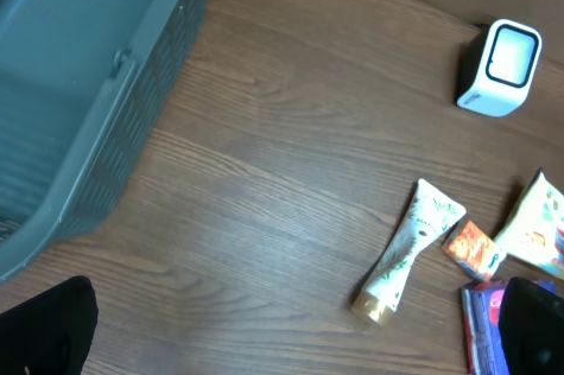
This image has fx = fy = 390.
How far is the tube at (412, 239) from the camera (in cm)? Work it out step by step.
Physical size ~ 20.8 cm
Endpoints: (359, 316), (444, 194)
Size in the image = sqrt((444 - 359)**2 + (316 - 194)**2) = 149 px
Distance from the camera = focal length * physical size / size in the image = 390 * 20.8 / 149 = 54.4 cm
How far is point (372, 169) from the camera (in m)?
0.57
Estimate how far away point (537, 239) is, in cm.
54.9
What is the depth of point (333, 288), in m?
0.52
